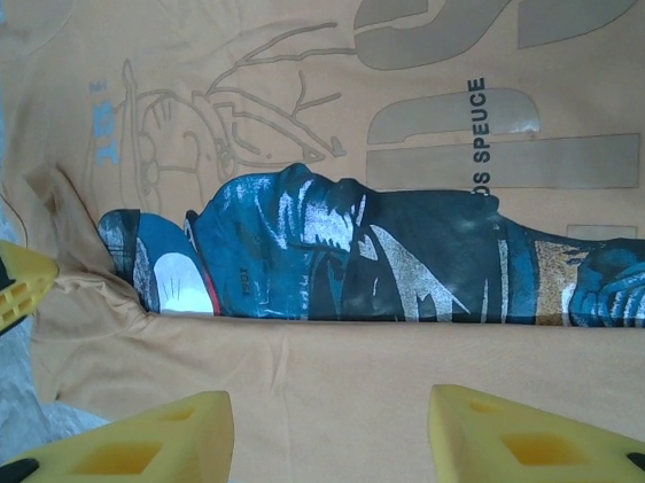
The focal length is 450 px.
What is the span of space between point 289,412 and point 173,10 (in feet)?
0.781

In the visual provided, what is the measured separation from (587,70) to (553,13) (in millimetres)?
22

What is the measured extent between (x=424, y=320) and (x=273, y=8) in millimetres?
162

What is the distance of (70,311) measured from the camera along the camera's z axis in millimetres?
396

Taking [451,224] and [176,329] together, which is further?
[176,329]

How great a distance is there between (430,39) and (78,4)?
10.85 inches

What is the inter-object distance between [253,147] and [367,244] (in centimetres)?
8.3

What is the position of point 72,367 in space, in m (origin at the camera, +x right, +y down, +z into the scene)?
(-0.229, 0.116, 0.410)

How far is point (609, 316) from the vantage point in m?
0.149

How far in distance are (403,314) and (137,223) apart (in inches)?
8.07

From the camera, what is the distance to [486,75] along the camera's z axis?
0.527ft

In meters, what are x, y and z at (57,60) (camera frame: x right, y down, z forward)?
(-0.206, -0.141, 0.346)

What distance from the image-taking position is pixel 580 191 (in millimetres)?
148

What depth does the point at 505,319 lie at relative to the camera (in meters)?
0.170

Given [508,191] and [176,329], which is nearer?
[508,191]

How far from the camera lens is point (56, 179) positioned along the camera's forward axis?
0.377 m

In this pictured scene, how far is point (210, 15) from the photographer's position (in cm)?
23.9

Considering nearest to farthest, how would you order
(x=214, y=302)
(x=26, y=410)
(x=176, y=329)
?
(x=214, y=302), (x=176, y=329), (x=26, y=410)

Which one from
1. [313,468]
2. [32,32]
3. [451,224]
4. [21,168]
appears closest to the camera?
[451,224]

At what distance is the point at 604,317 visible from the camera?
0.150 m

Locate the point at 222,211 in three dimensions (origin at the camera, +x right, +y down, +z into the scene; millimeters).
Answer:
(-57, -17, 255)

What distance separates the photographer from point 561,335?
0.520 ft

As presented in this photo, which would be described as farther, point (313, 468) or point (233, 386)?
point (233, 386)
